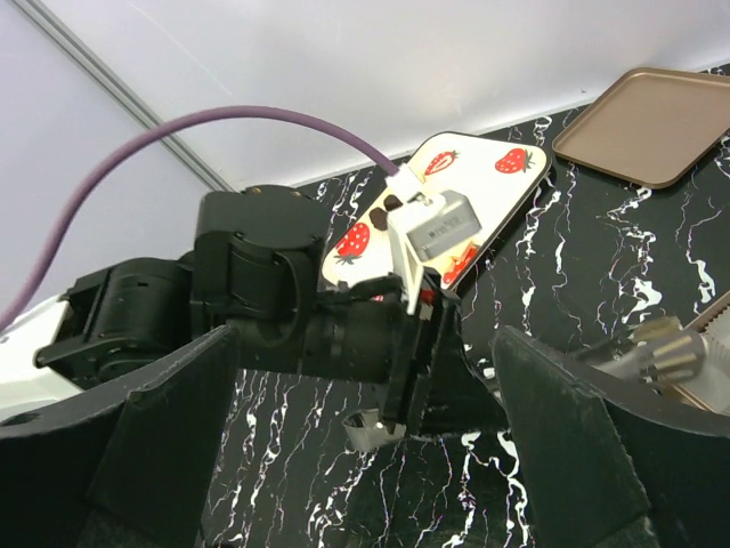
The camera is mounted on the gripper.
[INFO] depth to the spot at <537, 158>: 26.0 in.
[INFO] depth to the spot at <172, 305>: 10.2 in.
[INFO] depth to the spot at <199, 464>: 4.5 in.
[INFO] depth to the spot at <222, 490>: 24.5 in.
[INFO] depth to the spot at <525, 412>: 4.7 in.
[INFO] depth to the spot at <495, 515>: 16.9 in.
